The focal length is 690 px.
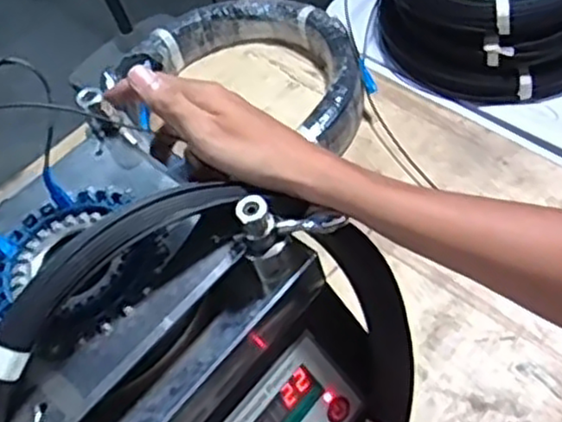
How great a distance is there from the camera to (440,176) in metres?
0.779

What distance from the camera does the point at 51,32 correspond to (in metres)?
2.343

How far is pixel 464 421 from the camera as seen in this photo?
63.9 cm

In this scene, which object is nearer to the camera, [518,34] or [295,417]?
[295,417]

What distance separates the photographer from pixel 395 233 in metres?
0.445

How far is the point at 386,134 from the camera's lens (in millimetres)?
830

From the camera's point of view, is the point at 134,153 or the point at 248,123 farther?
the point at 134,153

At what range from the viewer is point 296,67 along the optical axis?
92.9cm

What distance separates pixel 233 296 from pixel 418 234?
0.142 meters

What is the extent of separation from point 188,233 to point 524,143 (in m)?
0.485

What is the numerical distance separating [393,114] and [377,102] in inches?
1.11

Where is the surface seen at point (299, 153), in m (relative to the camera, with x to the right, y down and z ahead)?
(0.014, -0.039, 0.459)

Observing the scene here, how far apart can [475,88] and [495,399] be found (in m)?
0.389

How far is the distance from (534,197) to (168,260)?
44.2cm

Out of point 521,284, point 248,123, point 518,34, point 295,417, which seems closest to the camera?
point 521,284

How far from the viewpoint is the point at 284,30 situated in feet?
3.031

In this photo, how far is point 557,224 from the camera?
0.405 meters

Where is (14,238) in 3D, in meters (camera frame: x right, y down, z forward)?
(-0.173, 0.014, 0.508)

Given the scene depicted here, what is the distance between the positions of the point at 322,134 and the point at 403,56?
0.677 ft

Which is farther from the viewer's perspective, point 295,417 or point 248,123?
point 295,417

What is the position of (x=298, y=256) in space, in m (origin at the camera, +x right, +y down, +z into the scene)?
(0.015, 0.031, 0.504)

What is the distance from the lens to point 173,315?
45.5 cm

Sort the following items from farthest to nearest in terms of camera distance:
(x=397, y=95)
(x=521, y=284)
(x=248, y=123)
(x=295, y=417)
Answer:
(x=397, y=95)
(x=295, y=417)
(x=248, y=123)
(x=521, y=284)
